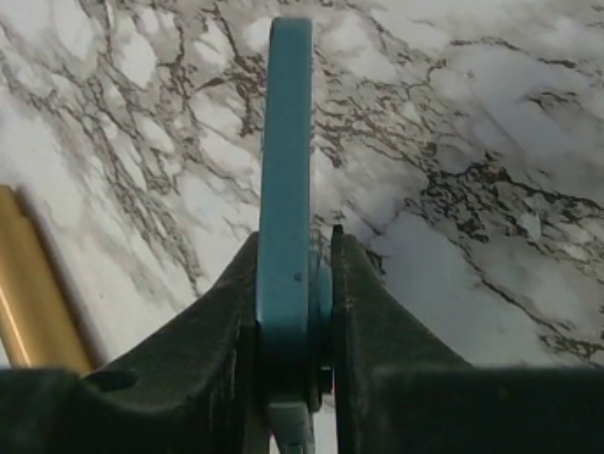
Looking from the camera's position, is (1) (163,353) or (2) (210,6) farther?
(2) (210,6)

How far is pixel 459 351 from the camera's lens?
21.9cm

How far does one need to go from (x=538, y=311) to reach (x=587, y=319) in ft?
0.046

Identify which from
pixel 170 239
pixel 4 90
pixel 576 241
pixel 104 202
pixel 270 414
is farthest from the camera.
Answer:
pixel 4 90

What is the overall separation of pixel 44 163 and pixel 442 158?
0.216 m

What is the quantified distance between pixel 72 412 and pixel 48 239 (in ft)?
1.095

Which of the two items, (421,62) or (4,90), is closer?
(421,62)

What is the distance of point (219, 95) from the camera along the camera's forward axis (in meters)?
0.255

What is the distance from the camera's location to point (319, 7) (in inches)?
8.58

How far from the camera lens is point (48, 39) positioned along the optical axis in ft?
1.030

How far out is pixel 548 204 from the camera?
0.188 metres

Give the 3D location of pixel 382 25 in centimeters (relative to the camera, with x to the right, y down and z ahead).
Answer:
(2.5, -6.2, 20.6)

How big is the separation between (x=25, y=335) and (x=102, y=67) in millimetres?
131

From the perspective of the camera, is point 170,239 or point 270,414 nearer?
point 270,414

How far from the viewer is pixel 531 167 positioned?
189mm

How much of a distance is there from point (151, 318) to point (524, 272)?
0.178 m

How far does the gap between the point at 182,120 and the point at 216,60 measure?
0.102 feet

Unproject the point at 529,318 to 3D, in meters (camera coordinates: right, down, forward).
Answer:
(0.067, 0.026, 0.201)

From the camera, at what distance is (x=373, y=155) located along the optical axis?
22.0 centimetres

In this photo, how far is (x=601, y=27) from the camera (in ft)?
0.548

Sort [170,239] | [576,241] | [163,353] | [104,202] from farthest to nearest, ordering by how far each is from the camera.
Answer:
[104,202] > [170,239] > [576,241] > [163,353]

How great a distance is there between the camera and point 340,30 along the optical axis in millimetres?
215

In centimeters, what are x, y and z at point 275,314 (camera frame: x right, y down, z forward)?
(-0.4, 1.2, 9.9)
